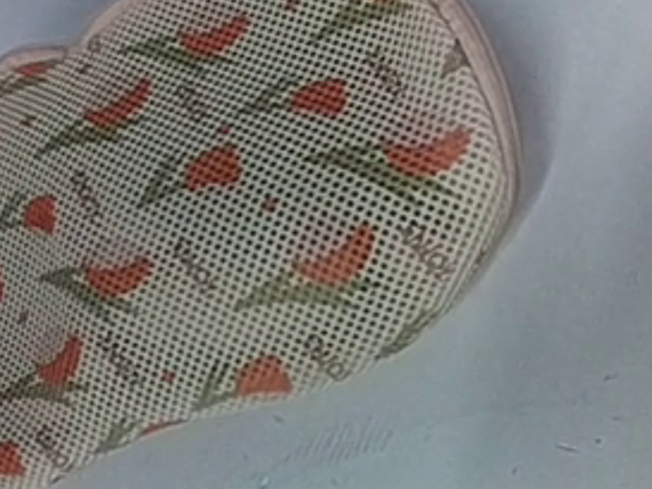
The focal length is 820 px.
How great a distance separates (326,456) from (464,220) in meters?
0.113

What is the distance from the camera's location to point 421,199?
25.5 centimetres

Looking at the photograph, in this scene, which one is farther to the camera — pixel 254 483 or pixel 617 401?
pixel 254 483

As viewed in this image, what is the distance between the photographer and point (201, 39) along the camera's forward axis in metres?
0.311

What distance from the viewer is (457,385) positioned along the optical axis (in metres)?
0.299

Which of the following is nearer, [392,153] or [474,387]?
[392,153]

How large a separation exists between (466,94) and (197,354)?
0.129 m

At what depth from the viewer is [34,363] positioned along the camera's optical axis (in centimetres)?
31.1

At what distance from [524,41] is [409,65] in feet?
0.297

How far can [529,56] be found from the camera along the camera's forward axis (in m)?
0.329

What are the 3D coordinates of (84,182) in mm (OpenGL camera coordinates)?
(-92, 24, -304)

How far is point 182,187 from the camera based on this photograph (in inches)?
11.30

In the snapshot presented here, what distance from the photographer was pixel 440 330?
30.8 centimetres

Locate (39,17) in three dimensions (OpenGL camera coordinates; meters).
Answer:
(-0.163, 0.131, -0.440)

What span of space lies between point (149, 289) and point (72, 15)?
21.5cm

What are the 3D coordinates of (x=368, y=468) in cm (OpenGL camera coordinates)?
(1.6, -8.5, -30.1)

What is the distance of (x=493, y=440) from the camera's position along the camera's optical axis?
0.949 feet

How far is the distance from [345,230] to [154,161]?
8.0 centimetres

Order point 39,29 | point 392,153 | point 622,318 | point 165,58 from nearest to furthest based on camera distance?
1. point 392,153
2. point 622,318
3. point 165,58
4. point 39,29

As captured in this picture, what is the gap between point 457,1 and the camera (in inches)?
10.22

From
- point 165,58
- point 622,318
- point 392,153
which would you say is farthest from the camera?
point 165,58

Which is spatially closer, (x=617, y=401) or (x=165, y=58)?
(x=617, y=401)

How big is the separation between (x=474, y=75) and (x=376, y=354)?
98mm
